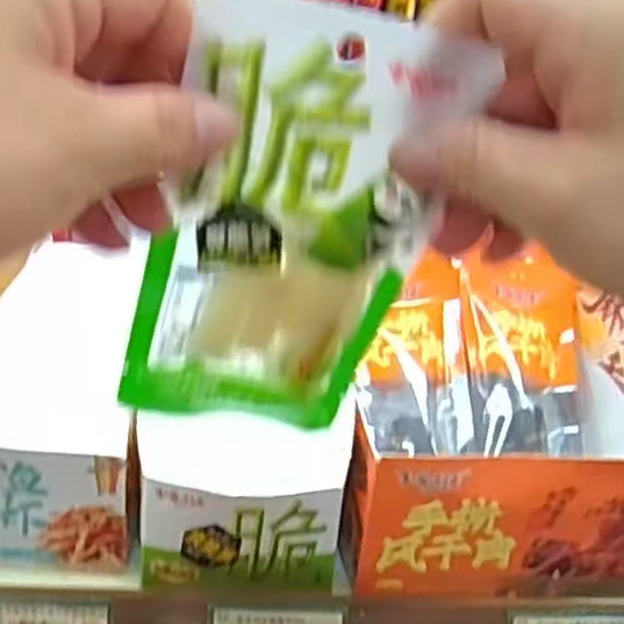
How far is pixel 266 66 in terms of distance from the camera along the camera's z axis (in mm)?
221

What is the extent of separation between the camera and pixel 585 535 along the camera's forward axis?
37.4cm

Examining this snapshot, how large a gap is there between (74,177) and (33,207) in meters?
0.013

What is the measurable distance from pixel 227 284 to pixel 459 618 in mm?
210

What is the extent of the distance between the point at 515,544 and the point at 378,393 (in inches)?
3.99

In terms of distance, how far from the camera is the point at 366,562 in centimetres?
36.5

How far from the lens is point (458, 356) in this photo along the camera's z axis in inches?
17.02

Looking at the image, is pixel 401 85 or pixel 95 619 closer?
pixel 401 85

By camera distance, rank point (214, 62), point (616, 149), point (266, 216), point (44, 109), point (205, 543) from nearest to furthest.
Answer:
point (44, 109) < point (616, 149) < point (214, 62) < point (266, 216) < point (205, 543)

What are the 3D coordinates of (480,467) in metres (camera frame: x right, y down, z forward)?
(0.071, 0.066, 0.350)

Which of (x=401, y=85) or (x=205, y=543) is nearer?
(x=401, y=85)

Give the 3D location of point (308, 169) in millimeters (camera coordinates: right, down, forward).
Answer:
(-1, -42, 239)

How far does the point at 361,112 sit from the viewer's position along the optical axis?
23.3 centimetres

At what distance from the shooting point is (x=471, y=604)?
1.241 ft

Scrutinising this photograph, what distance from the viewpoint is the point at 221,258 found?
259 mm

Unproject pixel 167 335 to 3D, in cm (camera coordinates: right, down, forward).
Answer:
(-5.0, 0.8, 28.2)

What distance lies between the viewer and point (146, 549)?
14.05 inches

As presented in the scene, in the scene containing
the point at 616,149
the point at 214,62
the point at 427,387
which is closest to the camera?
the point at 616,149

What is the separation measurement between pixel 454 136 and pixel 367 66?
30mm

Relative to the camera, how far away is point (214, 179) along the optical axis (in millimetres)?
237

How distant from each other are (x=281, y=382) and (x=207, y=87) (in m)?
0.118

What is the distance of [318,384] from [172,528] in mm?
103

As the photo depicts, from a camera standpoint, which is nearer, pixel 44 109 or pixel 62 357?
pixel 44 109
